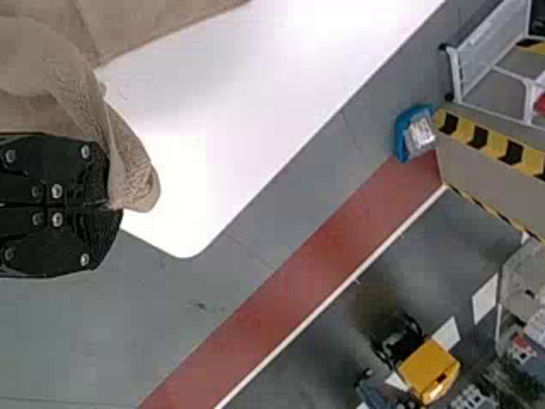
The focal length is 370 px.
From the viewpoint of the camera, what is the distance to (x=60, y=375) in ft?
5.671

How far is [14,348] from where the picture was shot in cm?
148.0

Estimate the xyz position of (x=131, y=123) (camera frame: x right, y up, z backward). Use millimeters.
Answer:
(-163, 94, -416)

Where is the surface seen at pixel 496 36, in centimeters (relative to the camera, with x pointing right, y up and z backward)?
(122.0, 92.0, -209.9)

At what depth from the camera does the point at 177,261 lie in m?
1.756

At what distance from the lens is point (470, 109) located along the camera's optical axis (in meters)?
2.216

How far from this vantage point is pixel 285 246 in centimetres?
221.2

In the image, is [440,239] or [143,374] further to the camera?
[440,239]

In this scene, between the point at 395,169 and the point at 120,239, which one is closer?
the point at 120,239

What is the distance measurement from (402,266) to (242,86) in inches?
131.25

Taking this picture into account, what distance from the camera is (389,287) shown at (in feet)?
11.815

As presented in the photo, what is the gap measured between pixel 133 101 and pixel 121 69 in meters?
0.038

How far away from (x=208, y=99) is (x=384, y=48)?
300 mm

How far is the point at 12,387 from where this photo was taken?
1597 millimetres

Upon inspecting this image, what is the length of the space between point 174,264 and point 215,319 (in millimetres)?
628

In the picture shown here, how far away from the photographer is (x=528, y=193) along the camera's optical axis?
2.128m

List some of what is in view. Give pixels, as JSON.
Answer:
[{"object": "towel", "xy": [121, 161]}]
